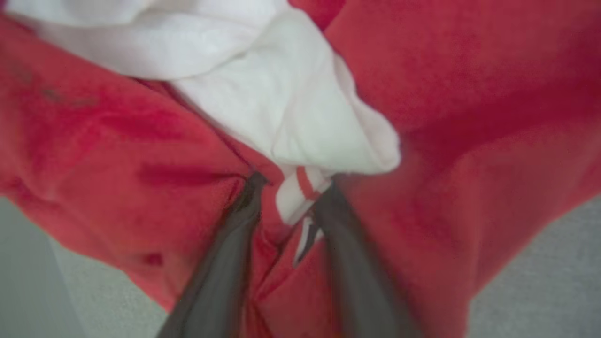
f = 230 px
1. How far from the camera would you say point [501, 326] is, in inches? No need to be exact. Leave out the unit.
3
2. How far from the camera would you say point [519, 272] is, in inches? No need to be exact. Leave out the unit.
3
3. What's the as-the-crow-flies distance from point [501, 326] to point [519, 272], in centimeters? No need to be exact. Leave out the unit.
3
